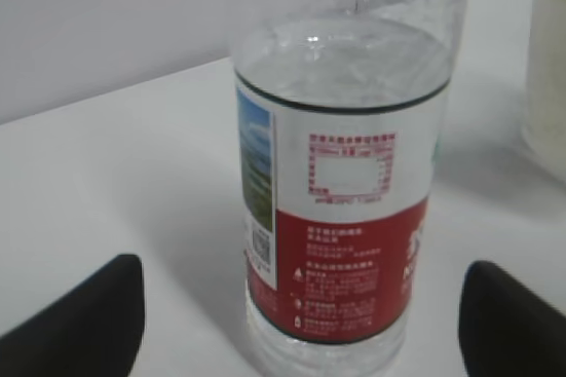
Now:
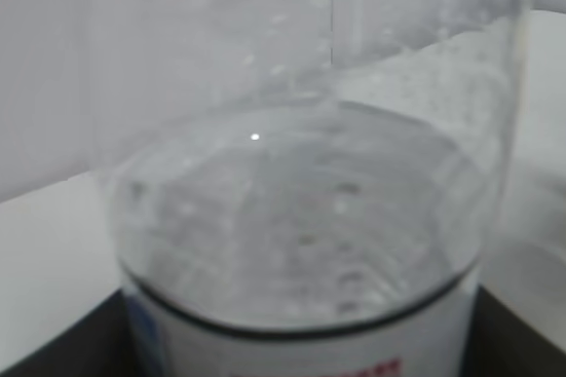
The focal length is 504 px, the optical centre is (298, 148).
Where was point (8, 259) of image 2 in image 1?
[115, 147]
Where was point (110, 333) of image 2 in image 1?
on the gripper
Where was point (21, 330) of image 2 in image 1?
[132, 190]
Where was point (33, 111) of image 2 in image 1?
[121, 40]
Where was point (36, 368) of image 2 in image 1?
on the gripper
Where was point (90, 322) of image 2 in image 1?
on the gripper
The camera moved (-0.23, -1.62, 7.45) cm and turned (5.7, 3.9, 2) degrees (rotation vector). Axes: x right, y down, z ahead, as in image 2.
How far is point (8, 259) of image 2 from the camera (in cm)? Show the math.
Same point in image 1: (115, 147)
Lens distortion: small
Corrected for the turn = (115, 147) rotated by (-5.7, -3.9, -2) degrees = (75, 205)
Parallax in x = 75 − 8 = 67 px
Pixels from centre = 75 − 298 = -223 px
Depth = (focal length × move right − pixels from centre × move ahead) / parallax = (504 × (-0.23) − (-223) × 7.45) / 67 = (-115.92 − (-1661.35)) / 67 = 1545.43 / 67 = 23.1 cm
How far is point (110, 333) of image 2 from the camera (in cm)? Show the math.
Same point in image 1: it moves with the camera, so can't triangulate
Estimated depth ≈ 8.3 cm
